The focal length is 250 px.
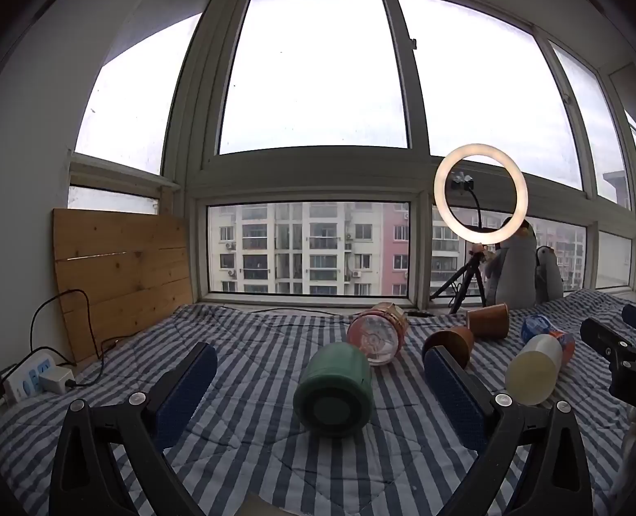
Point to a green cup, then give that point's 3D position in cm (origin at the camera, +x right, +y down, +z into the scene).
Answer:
(333, 390), at (1.4, 11.6, 19.9)

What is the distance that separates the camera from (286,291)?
769 mm

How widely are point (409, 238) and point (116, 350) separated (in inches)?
30.32

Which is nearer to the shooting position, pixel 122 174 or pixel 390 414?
pixel 390 414

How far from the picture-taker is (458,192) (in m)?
0.591

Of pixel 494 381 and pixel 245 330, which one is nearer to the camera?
pixel 494 381

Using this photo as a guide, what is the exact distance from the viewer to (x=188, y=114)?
65.6cm

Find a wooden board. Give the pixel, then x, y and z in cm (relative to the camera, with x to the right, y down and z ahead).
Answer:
(118, 269), at (-42.1, 1.7, 41.1)

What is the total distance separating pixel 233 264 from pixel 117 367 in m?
0.526

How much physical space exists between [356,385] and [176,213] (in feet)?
2.330

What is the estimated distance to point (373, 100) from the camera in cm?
65.1

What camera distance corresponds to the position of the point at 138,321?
1.488 ft

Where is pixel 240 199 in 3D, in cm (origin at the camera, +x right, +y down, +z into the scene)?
(-23.2, -17.6, 72.0)

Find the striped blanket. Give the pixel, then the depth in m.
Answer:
(259, 342), 0.429 m

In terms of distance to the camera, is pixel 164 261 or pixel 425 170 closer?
pixel 164 261

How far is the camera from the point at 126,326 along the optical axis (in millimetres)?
415

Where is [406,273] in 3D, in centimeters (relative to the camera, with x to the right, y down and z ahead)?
(26.7, 4.6, 72.5)

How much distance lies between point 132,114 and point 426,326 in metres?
0.928

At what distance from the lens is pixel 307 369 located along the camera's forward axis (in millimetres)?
232

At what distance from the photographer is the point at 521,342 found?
13.65 inches
